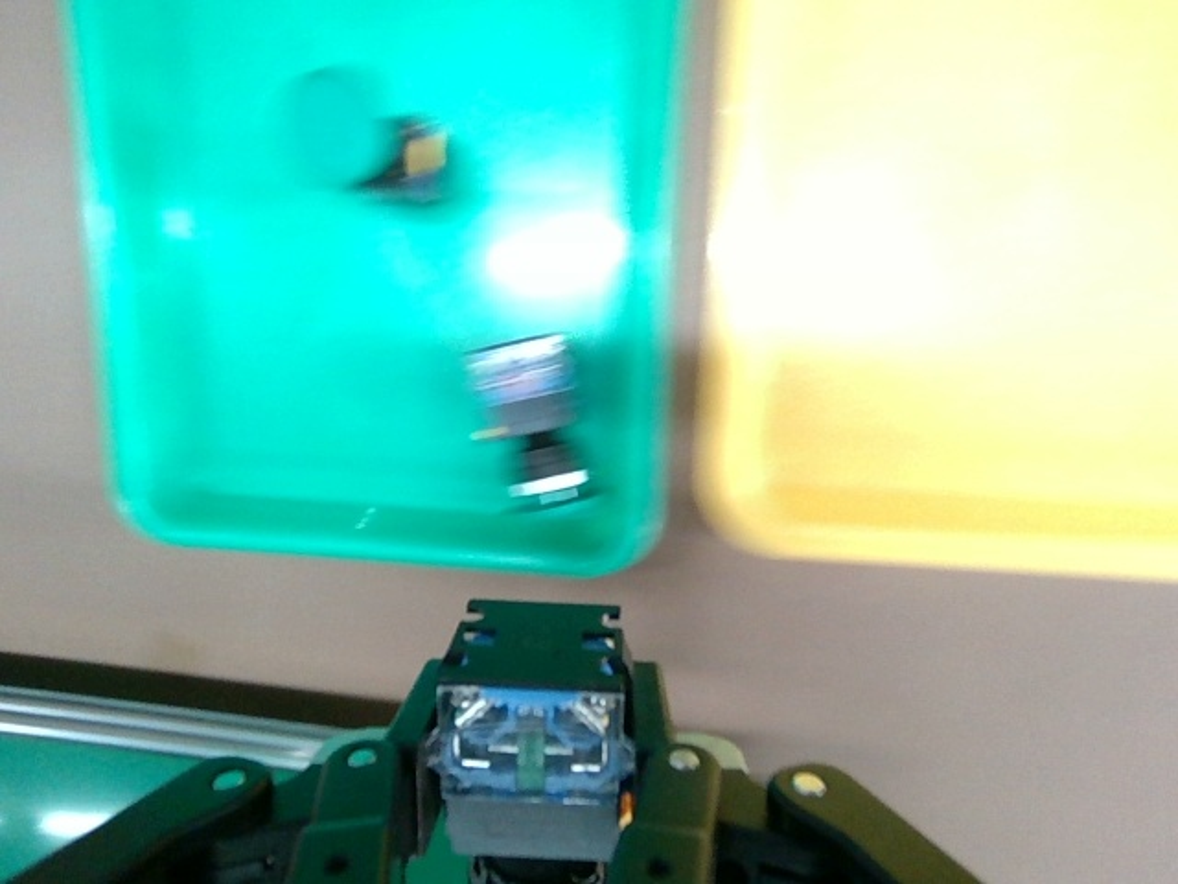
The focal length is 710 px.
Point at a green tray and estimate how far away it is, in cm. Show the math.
Location: (291, 314)
Endpoints: (94, 287), (667, 287)
Apparent span = 667 - 94 = 573 px
Real span ≈ 25.2 cm
Depth = focal length * real span / apparent span = 710 * 25.2 / 573 = 31.2 cm
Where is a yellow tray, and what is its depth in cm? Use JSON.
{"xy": [943, 332], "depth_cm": 30.4}
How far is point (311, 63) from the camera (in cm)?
30.8
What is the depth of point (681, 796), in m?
0.106
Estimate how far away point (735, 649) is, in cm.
34.1
